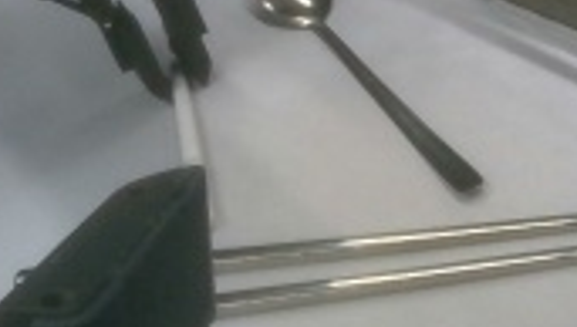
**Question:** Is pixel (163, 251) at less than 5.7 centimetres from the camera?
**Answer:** No.

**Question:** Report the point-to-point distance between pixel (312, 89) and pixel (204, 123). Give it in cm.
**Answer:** 4.6

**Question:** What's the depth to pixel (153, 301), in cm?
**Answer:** 8.1

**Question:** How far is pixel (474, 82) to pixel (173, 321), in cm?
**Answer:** 21.7

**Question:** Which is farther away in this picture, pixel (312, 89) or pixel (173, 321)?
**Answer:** pixel (312, 89)

